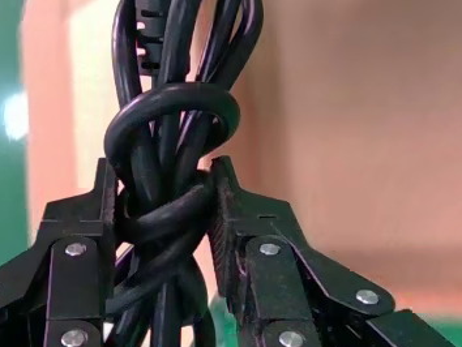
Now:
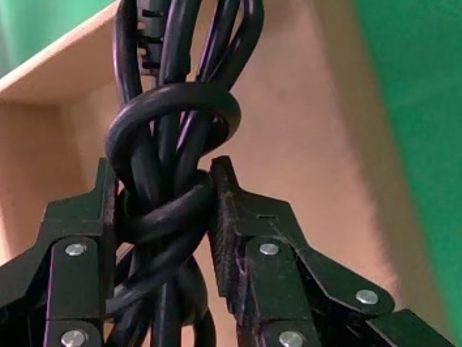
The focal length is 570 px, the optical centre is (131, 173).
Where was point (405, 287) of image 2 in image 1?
out of view
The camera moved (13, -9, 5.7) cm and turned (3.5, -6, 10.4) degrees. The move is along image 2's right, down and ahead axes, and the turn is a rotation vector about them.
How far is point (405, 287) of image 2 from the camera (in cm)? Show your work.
Same point in image 1: out of view, so can't triangulate
Depth by eye ≈ 18.6 cm
